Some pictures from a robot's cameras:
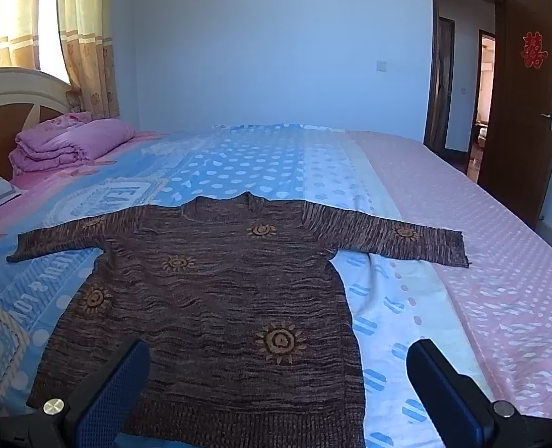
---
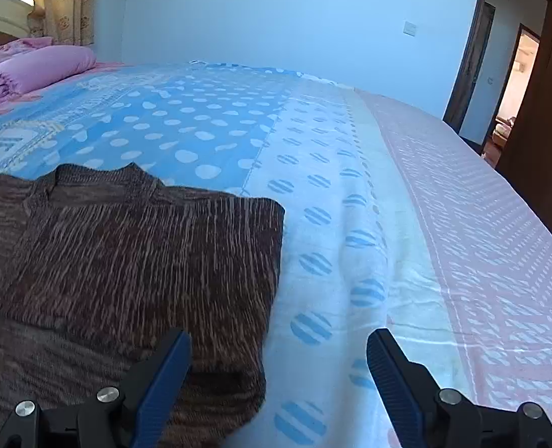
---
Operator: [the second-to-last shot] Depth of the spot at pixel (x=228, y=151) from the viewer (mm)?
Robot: Somewhere near 1065 millimetres.
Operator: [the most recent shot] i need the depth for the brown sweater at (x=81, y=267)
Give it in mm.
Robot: It's 206 millimetres away.
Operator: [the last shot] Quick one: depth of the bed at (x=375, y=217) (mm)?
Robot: Looks like 337 millimetres.
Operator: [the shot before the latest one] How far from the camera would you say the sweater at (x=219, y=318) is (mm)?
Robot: I'd say 352 millimetres.
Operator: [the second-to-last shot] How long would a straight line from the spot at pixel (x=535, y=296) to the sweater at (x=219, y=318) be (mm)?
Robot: approx 491 millimetres
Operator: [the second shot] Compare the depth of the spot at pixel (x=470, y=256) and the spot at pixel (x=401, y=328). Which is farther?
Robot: That's the spot at pixel (x=470, y=256).
